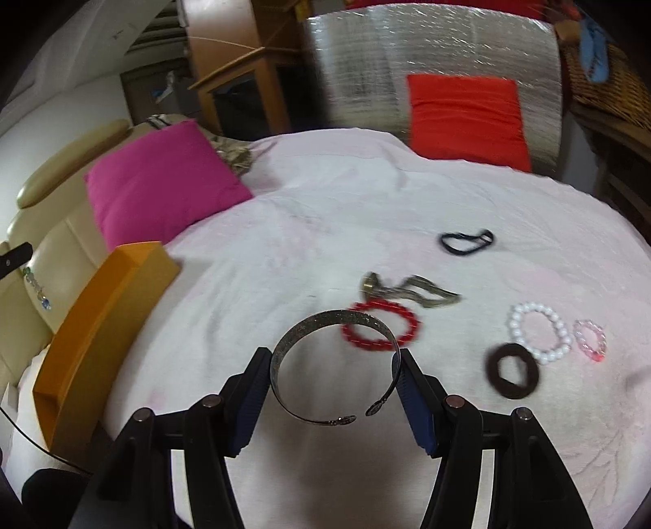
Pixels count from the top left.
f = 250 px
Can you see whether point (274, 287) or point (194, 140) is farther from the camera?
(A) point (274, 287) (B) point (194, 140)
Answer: (B) point (194, 140)
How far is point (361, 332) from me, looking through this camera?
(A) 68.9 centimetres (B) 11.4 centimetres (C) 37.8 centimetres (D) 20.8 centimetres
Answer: (D) 20.8 centimetres
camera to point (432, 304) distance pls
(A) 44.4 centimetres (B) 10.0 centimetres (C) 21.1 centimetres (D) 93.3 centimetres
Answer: (C) 21.1 centimetres
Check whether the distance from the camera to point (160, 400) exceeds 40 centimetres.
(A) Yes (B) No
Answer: (B) No
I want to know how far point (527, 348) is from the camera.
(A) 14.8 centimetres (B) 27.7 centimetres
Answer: (A) 14.8 centimetres
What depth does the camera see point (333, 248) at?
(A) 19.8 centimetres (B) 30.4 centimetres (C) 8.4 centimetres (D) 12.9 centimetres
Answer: (B) 30.4 centimetres
